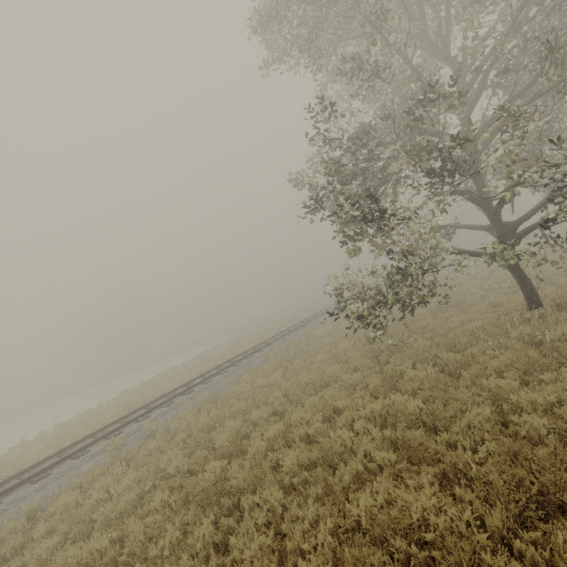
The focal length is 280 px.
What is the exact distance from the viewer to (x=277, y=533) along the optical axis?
4855mm

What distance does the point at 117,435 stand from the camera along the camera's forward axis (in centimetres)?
1148

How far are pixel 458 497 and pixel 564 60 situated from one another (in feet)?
37.6

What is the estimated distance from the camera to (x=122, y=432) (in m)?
11.6

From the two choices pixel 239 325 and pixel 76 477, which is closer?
pixel 76 477

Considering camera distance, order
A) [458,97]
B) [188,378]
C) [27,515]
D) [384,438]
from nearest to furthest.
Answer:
[384,438] → [458,97] → [27,515] → [188,378]

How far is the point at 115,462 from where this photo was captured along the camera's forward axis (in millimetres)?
9250

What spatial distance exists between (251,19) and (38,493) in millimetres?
16592

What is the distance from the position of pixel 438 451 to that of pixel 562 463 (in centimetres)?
166

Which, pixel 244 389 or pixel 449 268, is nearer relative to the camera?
pixel 244 389

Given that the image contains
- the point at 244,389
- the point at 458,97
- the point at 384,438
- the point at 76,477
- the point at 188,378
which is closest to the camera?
the point at 384,438

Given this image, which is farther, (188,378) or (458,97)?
(188,378)

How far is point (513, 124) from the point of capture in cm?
674

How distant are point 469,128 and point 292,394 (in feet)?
29.7

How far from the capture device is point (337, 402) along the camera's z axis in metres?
8.00

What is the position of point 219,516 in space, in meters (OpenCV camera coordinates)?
(-1.25, 4.56, 5.54)

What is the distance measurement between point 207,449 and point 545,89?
14.6 meters

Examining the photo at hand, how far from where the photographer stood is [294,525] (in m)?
4.57

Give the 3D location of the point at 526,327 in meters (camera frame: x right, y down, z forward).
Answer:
(7.41, 1.34, 8.64)

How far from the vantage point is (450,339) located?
9148 mm
